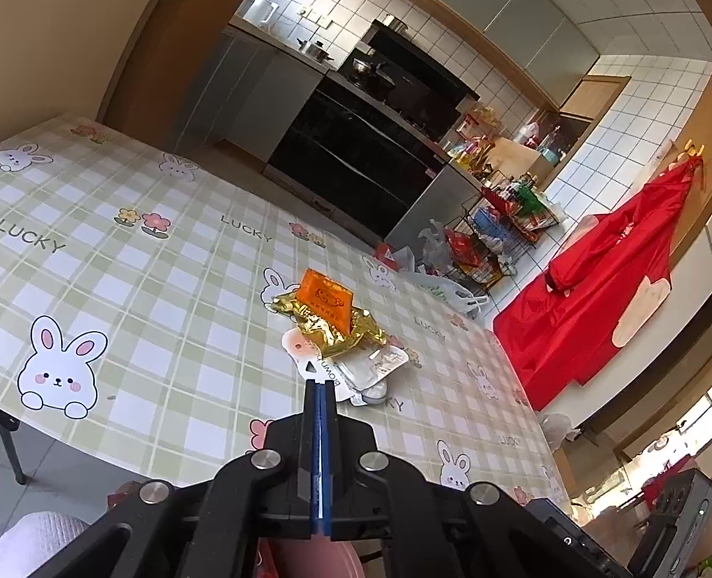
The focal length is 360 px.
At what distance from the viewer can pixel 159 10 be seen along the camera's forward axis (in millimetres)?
526

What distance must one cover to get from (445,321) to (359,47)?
217.5 centimetres

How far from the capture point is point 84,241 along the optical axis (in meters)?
0.314

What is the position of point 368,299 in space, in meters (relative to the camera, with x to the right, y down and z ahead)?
(0.022, 0.019, 0.647)

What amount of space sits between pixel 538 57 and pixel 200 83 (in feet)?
7.151

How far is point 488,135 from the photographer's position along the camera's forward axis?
2.366 metres

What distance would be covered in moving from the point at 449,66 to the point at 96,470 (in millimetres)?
2930

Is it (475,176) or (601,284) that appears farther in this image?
(475,176)

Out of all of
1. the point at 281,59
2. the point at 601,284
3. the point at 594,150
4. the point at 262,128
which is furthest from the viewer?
the point at 262,128

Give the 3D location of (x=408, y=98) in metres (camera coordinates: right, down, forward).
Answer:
(0.396, -1.336, 2.251)

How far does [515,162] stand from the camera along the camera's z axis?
1989mm

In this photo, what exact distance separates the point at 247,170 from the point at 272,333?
1.863m

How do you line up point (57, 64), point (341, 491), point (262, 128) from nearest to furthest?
point (341, 491) < point (57, 64) < point (262, 128)

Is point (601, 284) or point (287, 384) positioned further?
point (601, 284)

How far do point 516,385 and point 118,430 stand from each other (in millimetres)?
873

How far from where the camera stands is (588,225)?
1089 millimetres

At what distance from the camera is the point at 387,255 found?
180.3cm

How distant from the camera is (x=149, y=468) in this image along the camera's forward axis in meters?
0.211

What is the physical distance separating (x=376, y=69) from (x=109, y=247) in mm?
2143

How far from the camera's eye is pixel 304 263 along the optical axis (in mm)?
593

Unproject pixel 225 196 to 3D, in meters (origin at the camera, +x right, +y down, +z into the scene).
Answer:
(-0.230, -0.167, 0.596)

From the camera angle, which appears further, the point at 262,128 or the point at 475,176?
the point at 475,176

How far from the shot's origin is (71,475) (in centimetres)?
46.1
